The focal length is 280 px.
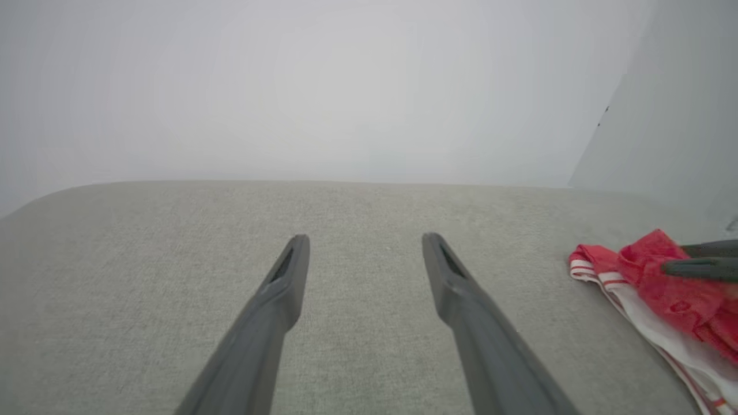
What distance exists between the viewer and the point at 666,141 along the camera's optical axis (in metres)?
0.720

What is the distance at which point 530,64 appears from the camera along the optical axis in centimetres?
55.9

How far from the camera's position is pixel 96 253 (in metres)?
0.257

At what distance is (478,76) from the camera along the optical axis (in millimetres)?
549

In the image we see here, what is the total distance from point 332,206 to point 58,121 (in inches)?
19.17

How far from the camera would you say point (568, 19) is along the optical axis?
529mm

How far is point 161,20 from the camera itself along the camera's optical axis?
406 millimetres

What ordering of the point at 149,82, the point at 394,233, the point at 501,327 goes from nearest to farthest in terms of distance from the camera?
the point at 501,327 < the point at 394,233 < the point at 149,82

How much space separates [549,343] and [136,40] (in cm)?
62.7

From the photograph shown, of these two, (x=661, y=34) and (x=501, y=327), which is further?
(x=661, y=34)

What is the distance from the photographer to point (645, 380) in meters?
0.191

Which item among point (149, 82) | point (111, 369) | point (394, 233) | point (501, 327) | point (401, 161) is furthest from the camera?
point (401, 161)

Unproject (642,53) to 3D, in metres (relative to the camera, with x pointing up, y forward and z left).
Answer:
(0.310, 0.594, -0.601)

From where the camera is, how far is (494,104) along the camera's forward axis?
58.3 cm

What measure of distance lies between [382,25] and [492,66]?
0.755 ft

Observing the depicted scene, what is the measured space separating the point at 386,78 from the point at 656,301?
0.466 m

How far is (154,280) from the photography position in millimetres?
232

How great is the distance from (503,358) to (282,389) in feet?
0.524

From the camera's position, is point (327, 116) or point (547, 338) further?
point (327, 116)

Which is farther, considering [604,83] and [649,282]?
[604,83]

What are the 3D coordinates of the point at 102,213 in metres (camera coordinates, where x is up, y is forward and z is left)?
(-0.022, 0.315, 0.302)

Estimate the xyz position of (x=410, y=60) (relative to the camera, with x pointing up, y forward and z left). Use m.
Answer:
(0.242, 0.509, -0.077)

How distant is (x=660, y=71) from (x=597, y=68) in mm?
190
